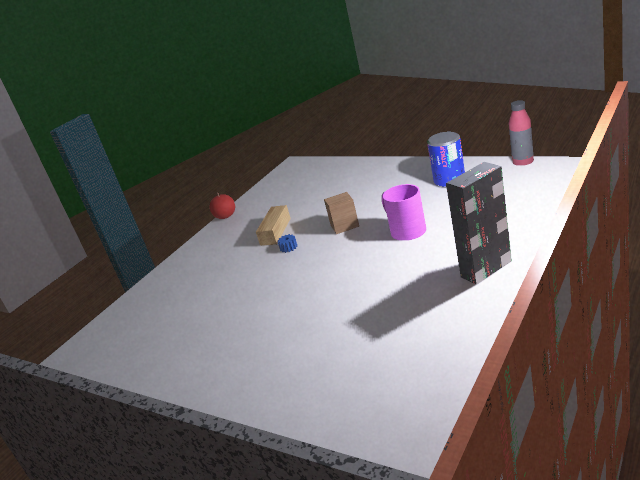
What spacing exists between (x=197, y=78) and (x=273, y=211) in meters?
3.364

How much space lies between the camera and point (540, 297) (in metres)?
0.836

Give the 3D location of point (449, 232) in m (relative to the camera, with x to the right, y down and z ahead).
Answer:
(0.264, -0.015, 1.306)

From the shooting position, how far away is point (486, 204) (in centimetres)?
108.2

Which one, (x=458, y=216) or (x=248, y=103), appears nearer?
(x=458, y=216)

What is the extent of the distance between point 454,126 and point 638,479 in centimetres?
270.8

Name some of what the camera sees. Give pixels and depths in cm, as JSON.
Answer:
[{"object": "box", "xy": [479, 221], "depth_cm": 108.5}, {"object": "can", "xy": [445, 157], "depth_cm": 143.7}]

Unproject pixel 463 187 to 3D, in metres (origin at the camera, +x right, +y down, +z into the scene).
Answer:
(0.233, -0.085, 1.040)

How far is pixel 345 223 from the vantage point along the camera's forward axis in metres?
1.404

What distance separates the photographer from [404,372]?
38.72 inches

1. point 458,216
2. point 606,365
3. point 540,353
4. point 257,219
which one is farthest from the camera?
point 257,219

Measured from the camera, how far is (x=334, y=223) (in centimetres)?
139.8

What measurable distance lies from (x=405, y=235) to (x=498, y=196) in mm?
263

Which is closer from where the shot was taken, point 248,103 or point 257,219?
point 257,219

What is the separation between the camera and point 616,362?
4.873 ft

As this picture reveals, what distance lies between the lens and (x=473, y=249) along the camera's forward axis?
1.098 meters

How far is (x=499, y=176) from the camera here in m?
1.080

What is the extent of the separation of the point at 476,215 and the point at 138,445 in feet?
2.095
